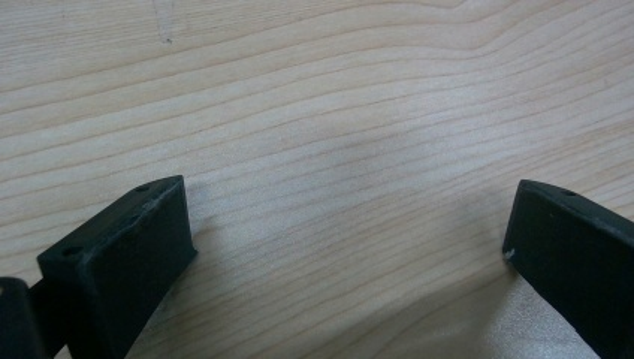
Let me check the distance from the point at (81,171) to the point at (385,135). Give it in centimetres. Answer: roughly 12.5 centimetres
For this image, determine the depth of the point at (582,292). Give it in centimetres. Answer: roughly 7.7 centimetres
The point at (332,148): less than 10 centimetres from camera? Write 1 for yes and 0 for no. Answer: 0
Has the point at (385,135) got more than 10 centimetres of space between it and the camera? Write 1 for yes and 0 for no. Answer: 1
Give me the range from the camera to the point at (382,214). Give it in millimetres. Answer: roughly 131 millimetres
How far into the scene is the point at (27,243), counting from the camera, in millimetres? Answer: roughly 118 millimetres
